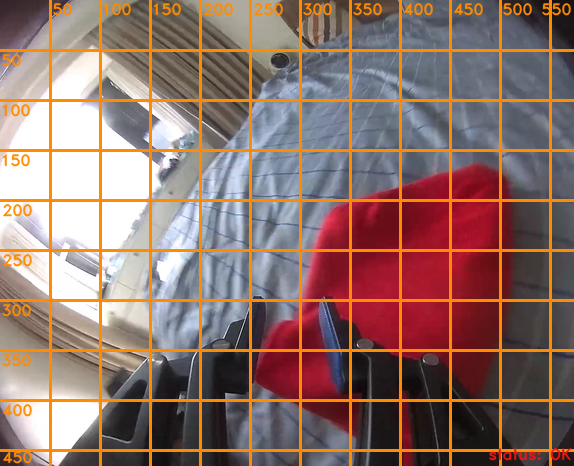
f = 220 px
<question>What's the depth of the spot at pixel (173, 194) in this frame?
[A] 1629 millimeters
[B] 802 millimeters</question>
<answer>[A]</answer>
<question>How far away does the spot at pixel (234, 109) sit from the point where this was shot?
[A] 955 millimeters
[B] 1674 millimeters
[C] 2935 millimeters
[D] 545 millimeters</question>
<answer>[B]</answer>
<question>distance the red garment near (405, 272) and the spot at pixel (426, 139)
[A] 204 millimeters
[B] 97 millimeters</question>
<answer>[A]</answer>
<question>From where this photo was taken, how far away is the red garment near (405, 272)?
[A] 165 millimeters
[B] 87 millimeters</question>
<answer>[A]</answer>
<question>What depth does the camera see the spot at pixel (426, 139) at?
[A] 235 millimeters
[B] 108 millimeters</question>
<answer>[A]</answer>
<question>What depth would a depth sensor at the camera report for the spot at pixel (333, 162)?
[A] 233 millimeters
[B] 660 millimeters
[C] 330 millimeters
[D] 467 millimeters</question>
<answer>[C]</answer>
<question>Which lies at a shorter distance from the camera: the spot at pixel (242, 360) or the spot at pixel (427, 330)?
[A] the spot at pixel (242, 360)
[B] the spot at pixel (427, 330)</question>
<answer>[A]</answer>
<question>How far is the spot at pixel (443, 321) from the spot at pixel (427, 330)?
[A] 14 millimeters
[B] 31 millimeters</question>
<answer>[A]</answer>
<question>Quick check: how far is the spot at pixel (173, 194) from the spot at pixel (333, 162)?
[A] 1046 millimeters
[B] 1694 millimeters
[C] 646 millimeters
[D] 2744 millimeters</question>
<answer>[B]</answer>
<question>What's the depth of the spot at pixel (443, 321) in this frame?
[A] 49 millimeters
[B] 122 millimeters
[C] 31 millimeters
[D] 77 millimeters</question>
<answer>[B]</answer>
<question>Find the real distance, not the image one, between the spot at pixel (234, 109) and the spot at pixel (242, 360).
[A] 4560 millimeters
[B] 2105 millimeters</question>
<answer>[B]</answer>
